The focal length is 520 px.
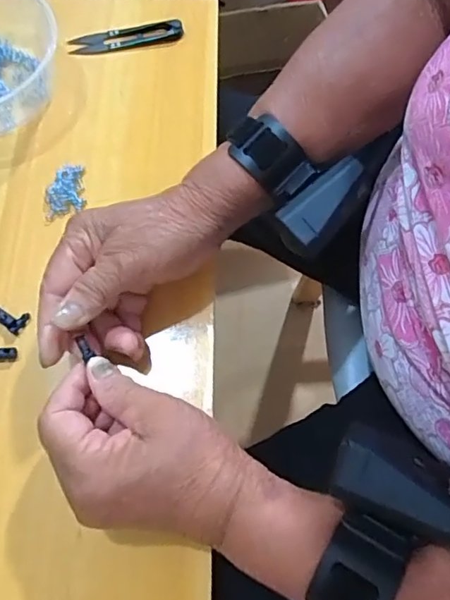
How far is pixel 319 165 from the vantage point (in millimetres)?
342

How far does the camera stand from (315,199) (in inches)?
12.87

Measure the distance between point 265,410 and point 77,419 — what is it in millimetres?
591

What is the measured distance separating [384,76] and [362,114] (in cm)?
2.7

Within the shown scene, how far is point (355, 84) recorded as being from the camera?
0.312 m

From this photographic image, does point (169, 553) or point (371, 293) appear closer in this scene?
point (169, 553)

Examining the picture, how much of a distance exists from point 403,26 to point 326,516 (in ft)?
0.931

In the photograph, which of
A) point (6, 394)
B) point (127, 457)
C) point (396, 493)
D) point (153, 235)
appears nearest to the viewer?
point (396, 493)

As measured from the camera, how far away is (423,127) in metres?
0.253

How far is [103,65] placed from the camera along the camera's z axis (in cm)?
46.0

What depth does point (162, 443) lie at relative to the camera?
11.39 inches

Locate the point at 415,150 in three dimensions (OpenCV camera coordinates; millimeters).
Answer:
(102, -80, 266)

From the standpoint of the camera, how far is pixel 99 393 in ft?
1.021

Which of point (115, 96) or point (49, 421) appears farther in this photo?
point (115, 96)

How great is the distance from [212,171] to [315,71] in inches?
3.57

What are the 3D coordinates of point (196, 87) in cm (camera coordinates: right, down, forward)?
(-2.5, -18.6, 44.4)

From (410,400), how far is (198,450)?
0.456ft

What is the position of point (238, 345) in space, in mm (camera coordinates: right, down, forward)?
(25, 73, 879)

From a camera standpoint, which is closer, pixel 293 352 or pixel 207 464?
pixel 207 464

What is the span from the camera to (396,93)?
31.7 centimetres

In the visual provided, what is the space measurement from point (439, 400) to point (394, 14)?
0.773 feet

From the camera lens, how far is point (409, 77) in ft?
1.025

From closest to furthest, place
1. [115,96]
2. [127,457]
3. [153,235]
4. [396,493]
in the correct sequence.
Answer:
[396,493], [127,457], [153,235], [115,96]
